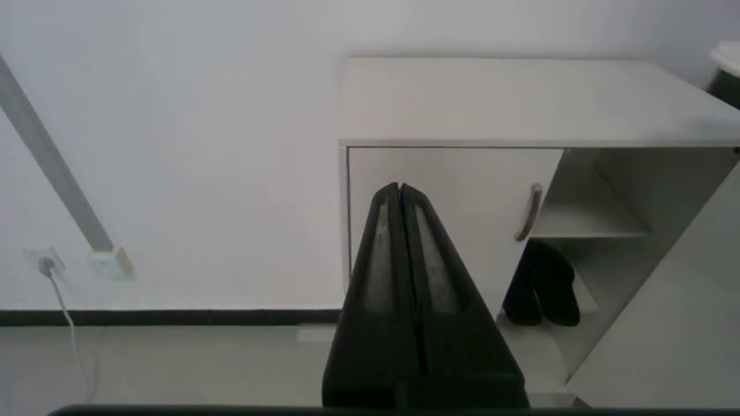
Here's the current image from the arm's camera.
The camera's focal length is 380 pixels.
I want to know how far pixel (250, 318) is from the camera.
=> 42.1 inches
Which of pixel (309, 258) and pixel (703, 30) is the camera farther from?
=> Pixel (309, 258)
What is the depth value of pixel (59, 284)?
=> 38.2 inches
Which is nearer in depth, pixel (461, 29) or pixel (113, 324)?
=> Pixel (461, 29)
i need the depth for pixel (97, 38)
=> 23.1 inches
